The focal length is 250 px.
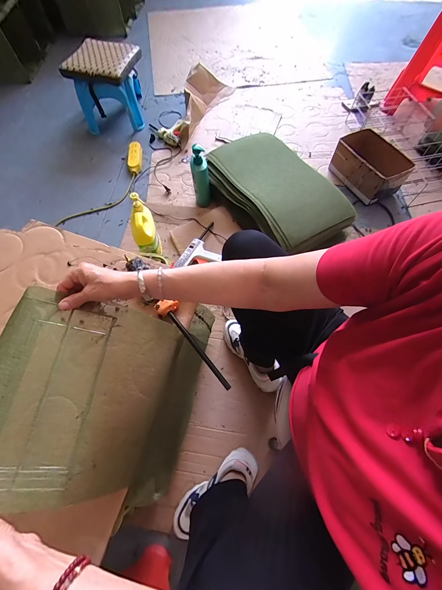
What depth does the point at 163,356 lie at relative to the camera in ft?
1.731

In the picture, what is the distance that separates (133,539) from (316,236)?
1.036 meters

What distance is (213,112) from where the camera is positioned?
1.362 meters

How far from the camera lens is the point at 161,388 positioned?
50.9 centimetres

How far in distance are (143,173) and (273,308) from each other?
1.101 metres

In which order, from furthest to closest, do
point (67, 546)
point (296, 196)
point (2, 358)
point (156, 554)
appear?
point (296, 196), point (156, 554), point (67, 546), point (2, 358)

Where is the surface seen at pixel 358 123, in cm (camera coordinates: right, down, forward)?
(71.7, -89.8, 133.2)

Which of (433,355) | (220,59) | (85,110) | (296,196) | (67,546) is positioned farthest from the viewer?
(220,59)

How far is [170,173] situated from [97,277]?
984mm

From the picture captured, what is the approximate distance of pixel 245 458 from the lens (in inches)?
27.46

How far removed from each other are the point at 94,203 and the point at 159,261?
28.85 inches

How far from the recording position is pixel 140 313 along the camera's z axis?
0.561 meters

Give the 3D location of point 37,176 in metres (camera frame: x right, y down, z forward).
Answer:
(-0.857, -0.550, 1.188)

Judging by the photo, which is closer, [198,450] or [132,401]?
[132,401]

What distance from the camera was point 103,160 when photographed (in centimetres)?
122.9

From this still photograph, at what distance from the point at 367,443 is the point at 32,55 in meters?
2.389

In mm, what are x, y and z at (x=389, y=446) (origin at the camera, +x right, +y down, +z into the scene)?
(160, 144, 243)

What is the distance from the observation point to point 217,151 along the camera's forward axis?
1053mm

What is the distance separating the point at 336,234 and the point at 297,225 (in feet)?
0.638

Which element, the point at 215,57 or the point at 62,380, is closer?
the point at 62,380

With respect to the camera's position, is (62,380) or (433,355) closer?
(433,355)

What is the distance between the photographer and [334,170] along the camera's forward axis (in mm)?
1189

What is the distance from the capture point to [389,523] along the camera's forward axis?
224 mm
